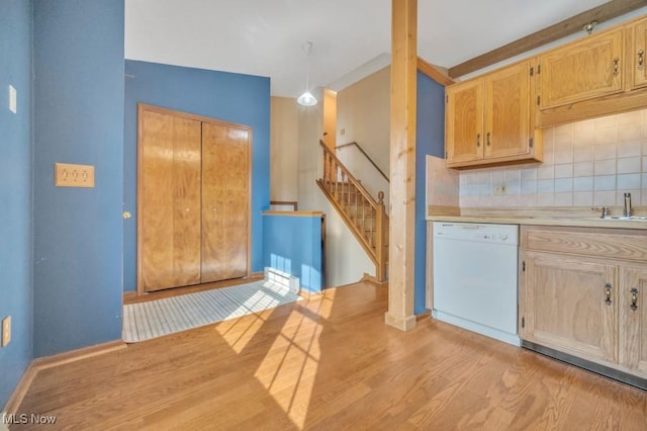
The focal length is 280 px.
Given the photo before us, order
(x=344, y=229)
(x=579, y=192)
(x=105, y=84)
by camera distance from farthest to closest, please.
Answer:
(x=344, y=229) > (x=579, y=192) > (x=105, y=84)

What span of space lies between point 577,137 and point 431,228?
1.29 metres

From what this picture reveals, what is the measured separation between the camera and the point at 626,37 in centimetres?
173

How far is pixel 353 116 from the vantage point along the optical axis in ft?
18.2

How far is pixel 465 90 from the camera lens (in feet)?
8.11

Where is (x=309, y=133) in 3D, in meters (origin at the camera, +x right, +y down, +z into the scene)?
(-0.24, -1.47, 4.91)

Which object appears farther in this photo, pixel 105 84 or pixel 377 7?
pixel 377 7

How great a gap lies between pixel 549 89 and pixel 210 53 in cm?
334

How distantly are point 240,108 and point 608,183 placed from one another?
390cm

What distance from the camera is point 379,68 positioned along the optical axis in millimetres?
4633

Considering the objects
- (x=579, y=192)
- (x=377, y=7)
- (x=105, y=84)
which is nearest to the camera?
(x=105, y=84)

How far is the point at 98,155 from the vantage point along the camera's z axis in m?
1.78

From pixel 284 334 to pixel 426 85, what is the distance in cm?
239

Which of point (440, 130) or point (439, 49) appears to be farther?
point (439, 49)

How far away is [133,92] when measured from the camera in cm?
308

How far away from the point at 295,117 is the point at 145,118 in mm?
2593

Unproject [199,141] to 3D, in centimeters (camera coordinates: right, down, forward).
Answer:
(-157, -94, 348)

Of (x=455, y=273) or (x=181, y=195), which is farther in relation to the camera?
(x=181, y=195)

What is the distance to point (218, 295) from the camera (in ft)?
10.2

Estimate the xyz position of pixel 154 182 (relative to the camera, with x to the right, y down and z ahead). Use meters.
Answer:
(-1.97, -0.38, 3.20)

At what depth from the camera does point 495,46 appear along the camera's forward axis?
116 inches

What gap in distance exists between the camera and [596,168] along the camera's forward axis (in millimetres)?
2057

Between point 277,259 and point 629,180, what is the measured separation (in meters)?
3.42
